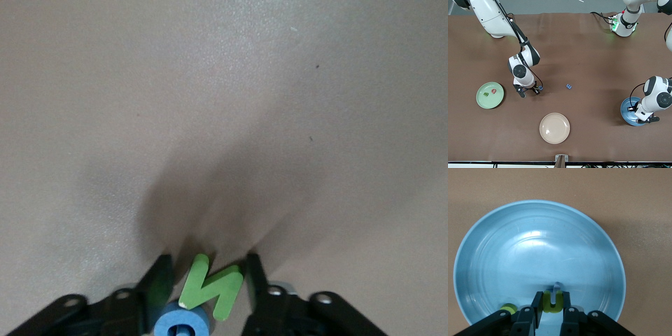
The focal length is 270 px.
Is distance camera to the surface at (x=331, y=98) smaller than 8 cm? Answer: no
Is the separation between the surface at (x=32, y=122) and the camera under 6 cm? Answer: no
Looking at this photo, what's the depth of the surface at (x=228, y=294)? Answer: 15.0 cm
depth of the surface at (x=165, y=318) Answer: 15.3 cm
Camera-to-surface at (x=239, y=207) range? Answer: 14.9 cm
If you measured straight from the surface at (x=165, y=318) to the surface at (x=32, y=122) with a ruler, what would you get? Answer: 12.8 cm
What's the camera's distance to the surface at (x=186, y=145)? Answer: 14.2 cm
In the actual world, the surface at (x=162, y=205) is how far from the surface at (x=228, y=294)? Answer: 6.1 cm
